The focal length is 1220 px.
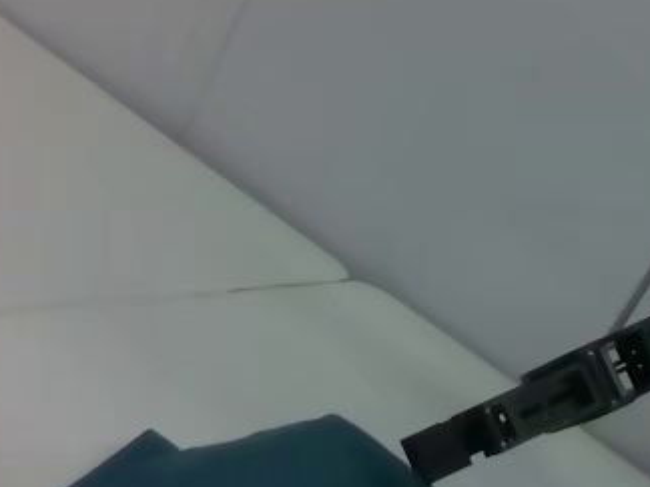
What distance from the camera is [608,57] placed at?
0.820 meters

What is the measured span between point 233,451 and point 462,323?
14.31 inches

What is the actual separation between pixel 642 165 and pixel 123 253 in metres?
0.348

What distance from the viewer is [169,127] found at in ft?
3.253

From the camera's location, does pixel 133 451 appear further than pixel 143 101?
No

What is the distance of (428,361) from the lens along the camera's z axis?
0.801 m

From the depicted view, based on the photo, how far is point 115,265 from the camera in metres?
0.689

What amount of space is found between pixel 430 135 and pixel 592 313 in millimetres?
174

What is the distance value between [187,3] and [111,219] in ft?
0.937

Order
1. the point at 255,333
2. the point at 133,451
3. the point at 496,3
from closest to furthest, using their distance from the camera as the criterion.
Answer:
the point at 133,451, the point at 255,333, the point at 496,3

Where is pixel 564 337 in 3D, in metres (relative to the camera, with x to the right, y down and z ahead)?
(0.167, 0.065, 0.841)

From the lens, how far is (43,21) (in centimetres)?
104.4

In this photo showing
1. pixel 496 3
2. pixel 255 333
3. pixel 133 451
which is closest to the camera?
pixel 133 451

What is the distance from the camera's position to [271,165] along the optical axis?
0.948 m

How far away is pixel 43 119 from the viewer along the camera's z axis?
2.834ft

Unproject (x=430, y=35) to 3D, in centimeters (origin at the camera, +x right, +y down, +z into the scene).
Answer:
(7.5, -14.9, 88.1)

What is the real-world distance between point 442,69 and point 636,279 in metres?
0.204

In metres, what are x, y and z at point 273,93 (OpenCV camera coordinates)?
(-0.039, -0.115, 0.945)

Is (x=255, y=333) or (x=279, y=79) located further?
(x=279, y=79)

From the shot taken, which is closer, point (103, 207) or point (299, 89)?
point (103, 207)

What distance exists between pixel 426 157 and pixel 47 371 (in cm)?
41.5

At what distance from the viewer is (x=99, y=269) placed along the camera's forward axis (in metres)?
0.672

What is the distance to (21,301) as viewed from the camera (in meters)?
0.591
